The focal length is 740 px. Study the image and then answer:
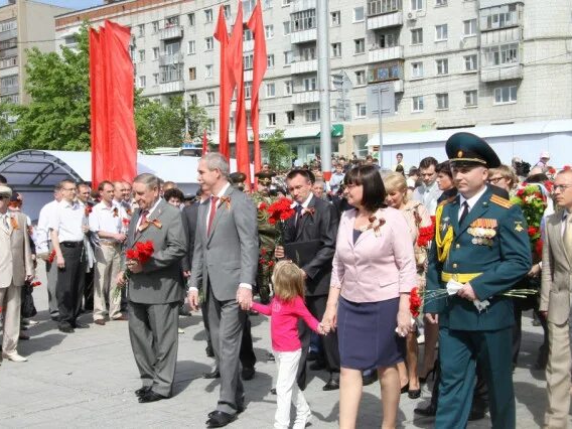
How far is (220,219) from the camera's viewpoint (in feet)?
21.1

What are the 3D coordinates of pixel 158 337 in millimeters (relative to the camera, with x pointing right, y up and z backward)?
(-1200, -1162, -6967)

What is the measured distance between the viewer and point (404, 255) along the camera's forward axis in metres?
5.19

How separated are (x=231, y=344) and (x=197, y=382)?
1611 millimetres

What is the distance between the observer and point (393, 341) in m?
5.17

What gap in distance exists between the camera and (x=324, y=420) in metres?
6.22

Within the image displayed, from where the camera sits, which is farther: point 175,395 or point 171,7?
point 171,7

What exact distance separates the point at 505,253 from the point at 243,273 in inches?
92.7

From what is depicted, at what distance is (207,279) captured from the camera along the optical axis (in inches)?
256

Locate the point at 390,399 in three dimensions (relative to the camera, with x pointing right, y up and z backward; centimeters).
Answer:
(74, -131, -525)

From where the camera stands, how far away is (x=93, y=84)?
1631 cm

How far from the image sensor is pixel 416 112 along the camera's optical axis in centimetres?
5597

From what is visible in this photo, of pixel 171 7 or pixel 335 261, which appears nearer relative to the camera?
pixel 335 261

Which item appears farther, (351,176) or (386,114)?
(386,114)

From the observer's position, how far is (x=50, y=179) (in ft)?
80.2

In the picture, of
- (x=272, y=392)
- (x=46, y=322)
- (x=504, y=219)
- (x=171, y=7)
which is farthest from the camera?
(x=171, y=7)

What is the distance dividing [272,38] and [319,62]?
50674 mm

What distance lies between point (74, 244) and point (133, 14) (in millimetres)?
65852

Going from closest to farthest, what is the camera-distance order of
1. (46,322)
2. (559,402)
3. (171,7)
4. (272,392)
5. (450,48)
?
(559,402) < (272,392) < (46,322) < (450,48) < (171,7)

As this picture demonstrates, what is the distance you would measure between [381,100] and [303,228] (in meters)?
7.96

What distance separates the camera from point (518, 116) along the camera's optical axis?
51119 millimetres

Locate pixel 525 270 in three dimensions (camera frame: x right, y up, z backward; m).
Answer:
(1.49, -0.35, -4.65)

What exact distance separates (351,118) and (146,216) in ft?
174
